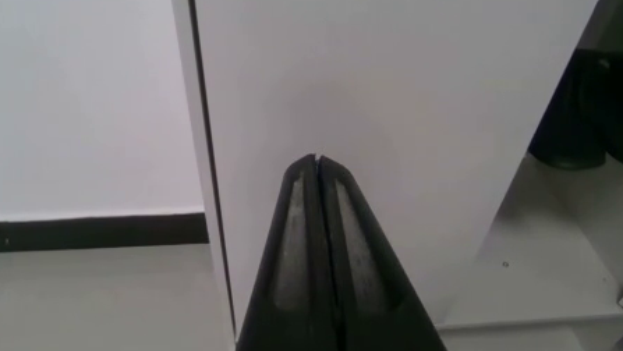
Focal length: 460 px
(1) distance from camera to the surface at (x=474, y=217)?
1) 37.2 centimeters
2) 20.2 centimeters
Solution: 1
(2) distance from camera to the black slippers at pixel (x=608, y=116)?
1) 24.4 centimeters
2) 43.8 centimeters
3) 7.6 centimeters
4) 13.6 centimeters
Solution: 2
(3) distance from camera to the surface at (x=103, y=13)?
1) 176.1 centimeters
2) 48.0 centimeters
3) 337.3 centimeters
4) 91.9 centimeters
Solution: 2
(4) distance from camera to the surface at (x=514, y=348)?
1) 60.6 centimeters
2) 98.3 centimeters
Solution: 1
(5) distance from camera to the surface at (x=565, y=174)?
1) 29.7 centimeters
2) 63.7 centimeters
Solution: 2
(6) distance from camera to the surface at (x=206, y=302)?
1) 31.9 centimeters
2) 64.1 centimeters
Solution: 2
